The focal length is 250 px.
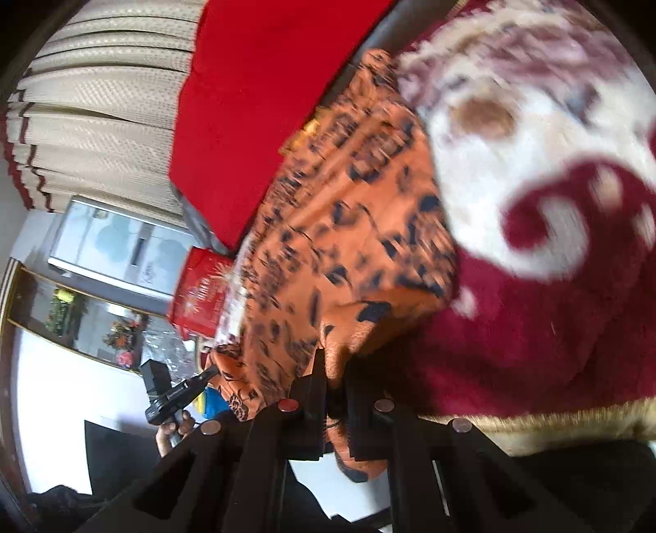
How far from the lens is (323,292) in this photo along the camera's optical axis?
0.703ft

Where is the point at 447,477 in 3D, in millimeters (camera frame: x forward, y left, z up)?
(53, -34, -56)

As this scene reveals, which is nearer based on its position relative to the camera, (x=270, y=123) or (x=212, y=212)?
(x=270, y=123)

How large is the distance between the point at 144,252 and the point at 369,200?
1725 mm

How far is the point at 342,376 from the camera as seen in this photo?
4.00 inches

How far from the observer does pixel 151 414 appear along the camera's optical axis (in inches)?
13.25

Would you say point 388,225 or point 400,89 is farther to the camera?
point 400,89

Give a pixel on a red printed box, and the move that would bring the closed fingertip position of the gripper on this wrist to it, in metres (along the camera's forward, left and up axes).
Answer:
(201, 291), offset (0.725, 0.490, 0.023)

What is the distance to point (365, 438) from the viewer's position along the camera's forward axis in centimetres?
6.9

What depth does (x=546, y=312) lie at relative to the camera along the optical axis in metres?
0.077

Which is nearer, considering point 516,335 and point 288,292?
point 516,335

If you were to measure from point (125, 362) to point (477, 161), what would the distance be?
6.652 ft

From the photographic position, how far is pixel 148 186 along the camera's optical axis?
1.168 meters

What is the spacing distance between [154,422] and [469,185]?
550mm

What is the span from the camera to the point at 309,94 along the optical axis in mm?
421

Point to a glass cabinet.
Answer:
[82,316]

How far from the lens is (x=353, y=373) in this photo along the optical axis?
10.1 cm

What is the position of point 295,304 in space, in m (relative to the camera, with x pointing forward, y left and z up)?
(0.252, 0.037, -0.017)

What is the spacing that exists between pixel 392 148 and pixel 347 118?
11.5 cm
